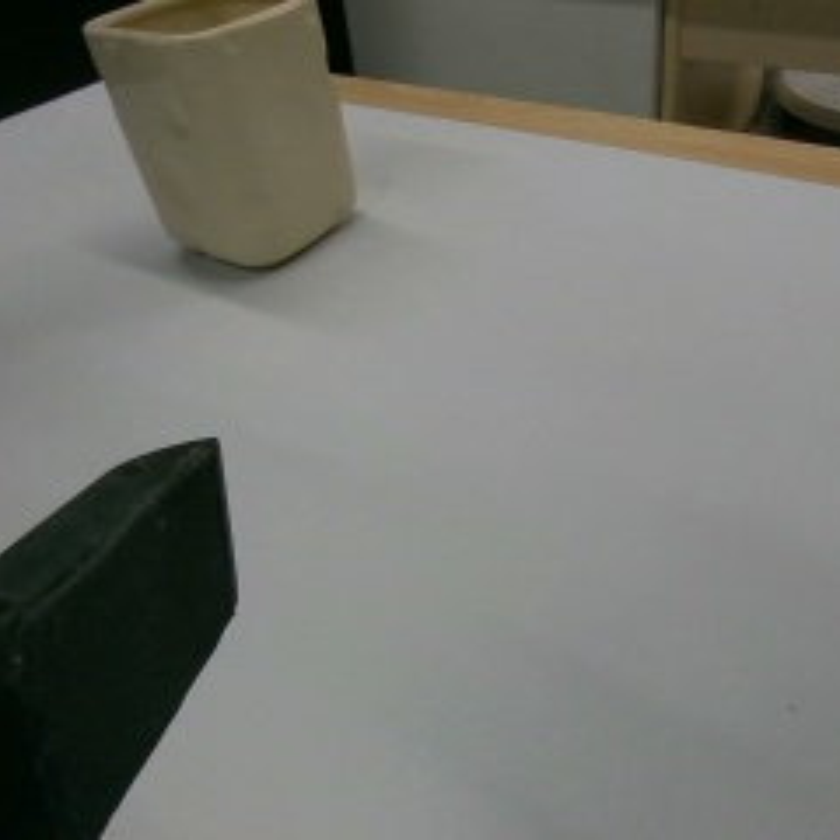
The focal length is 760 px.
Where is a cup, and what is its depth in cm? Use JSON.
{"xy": [236, 134], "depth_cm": 31.8}
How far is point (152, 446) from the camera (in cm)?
27.7
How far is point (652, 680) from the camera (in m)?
0.194
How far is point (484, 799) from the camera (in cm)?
17.5
